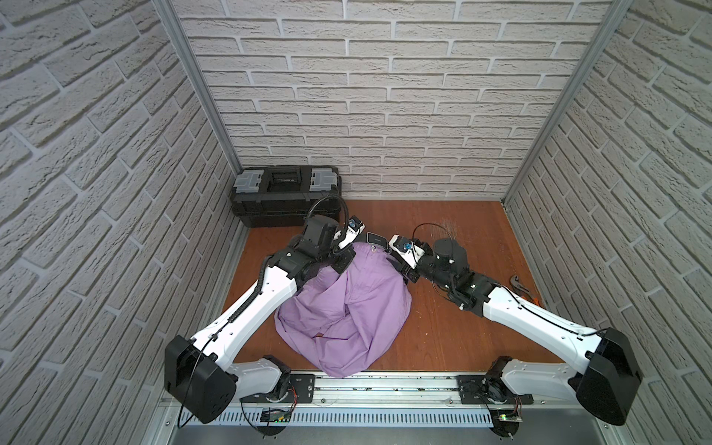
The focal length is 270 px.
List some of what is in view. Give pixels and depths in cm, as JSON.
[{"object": "black plastic toolbox", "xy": [261, 197], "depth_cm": 99.8}]
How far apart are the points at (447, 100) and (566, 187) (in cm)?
49.7
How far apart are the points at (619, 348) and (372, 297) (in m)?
0.565
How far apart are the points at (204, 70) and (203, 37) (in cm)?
9.8
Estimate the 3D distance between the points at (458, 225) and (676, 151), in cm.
64.9
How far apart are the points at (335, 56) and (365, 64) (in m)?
0.093
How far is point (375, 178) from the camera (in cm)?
119.4
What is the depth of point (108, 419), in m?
0.584
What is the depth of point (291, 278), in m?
0.509
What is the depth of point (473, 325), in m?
0.877
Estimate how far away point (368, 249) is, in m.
0.818
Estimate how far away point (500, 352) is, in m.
0.827
